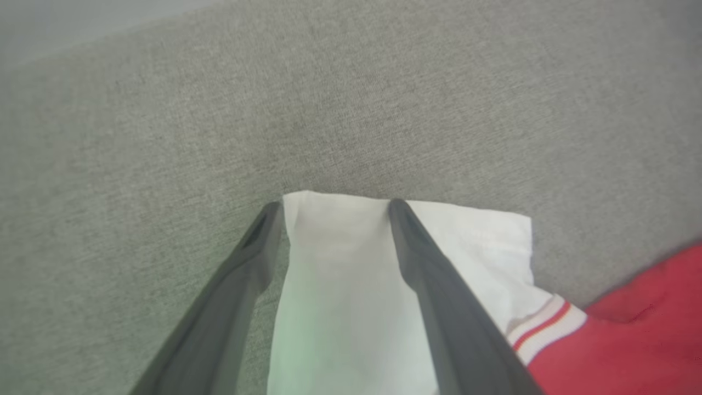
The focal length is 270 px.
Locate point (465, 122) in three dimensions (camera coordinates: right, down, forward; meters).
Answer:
(0.067, -0.039, 0.154)

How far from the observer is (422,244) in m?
0.083

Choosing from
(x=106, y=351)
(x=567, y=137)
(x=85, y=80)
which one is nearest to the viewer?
(x=106, y=351)

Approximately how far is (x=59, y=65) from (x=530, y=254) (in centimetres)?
27.9

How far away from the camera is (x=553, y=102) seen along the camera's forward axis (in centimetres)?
16.4

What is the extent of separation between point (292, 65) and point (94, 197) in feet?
0.400

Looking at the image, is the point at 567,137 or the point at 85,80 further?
the point at 567,137

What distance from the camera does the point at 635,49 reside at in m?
0.183

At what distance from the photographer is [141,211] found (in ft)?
0.420

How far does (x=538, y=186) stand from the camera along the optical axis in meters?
0.153

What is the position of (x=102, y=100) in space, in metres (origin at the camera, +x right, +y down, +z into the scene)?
(-0.132, -0.047, 0.138)

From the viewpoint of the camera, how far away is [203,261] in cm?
12.7

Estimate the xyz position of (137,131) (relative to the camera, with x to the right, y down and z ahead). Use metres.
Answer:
(-0.110, -0.029, 0.136)

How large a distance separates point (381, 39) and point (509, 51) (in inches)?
3.30

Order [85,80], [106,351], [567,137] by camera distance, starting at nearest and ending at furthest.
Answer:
[106,351], [85,80], [567,137]

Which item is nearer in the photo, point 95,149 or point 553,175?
point 95,149

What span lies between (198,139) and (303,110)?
56mm

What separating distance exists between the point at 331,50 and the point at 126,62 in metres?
0.115

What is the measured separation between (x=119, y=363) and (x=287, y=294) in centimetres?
8.3

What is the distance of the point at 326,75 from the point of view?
151mm

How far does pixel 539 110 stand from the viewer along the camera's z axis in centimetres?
16.2

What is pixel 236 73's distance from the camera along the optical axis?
0.483 feet

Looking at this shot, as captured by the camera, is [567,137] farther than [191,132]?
Yes
